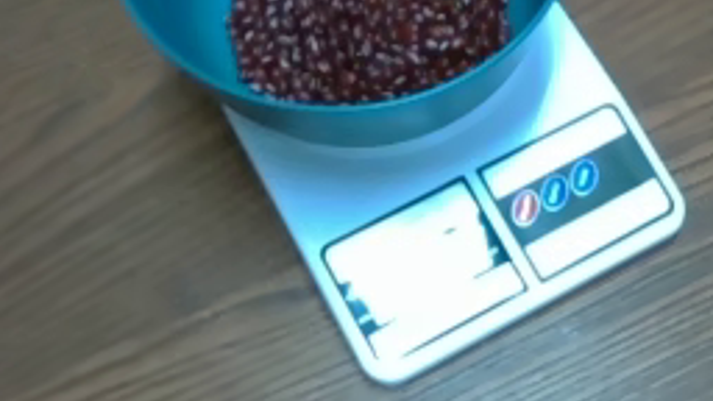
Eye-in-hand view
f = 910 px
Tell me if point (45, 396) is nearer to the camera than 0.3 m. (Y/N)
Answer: N
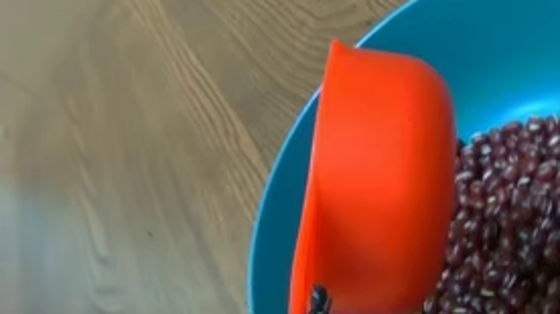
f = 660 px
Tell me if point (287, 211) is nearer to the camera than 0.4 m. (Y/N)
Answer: Y
